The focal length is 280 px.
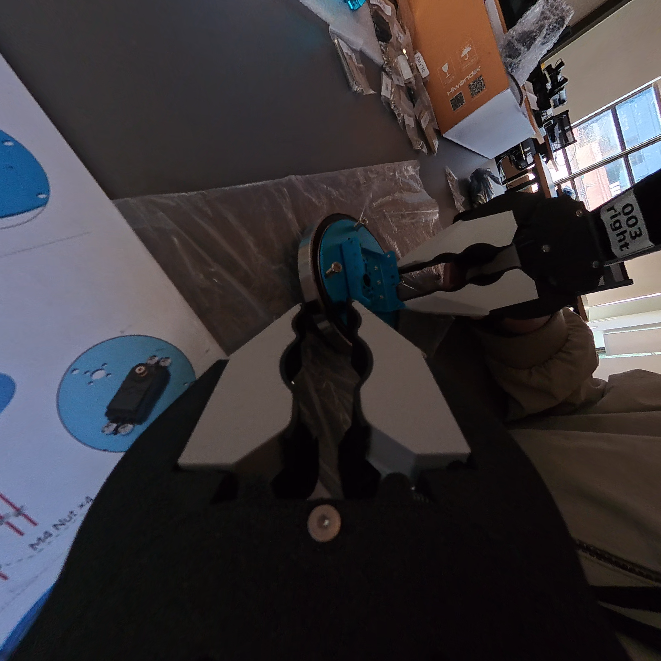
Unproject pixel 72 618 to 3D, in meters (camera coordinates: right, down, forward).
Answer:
(-0.039, 0.044, 0.042)

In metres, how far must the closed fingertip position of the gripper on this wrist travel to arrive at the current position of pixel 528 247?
0.165

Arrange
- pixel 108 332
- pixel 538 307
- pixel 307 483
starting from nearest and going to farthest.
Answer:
pixel 108 332 → pixel 307 483 → pixel 538 307

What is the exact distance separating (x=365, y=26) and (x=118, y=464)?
41.2 centimetres

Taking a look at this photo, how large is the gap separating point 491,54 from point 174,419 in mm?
500

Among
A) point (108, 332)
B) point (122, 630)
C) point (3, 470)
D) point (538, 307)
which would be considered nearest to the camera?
point (122, 630)

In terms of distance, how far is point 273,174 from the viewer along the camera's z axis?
16.4cm

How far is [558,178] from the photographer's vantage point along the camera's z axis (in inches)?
180.63

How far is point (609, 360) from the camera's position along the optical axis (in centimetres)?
361.0

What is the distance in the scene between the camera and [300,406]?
14.7cm

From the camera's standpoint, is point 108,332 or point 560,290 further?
point 560,290

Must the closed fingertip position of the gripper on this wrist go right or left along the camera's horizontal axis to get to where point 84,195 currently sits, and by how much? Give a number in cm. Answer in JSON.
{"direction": "left", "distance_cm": 8.8}

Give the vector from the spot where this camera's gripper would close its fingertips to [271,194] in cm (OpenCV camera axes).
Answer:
(-3.4, -6.4, 0.7)

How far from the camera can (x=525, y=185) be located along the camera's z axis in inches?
85.38

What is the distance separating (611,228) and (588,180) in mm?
6403

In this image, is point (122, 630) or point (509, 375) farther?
point (509, 375)

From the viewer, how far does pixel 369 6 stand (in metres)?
0.298

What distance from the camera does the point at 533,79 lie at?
7.079 ft

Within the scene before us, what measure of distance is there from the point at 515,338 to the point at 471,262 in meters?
0.109

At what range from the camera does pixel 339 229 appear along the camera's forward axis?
0.168 metres

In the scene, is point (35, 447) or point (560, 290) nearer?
point (35, 447)

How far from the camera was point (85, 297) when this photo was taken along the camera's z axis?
9.4cm

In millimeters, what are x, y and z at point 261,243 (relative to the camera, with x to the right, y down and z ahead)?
(-37, -47, 149)

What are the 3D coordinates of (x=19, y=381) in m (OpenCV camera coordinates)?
(-0.090, 0.015, 0.080)

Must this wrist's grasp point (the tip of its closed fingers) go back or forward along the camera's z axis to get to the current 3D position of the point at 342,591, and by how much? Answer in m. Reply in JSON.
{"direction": "back", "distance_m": 0.111}

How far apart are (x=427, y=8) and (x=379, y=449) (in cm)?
53.7

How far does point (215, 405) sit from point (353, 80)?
29.6cm
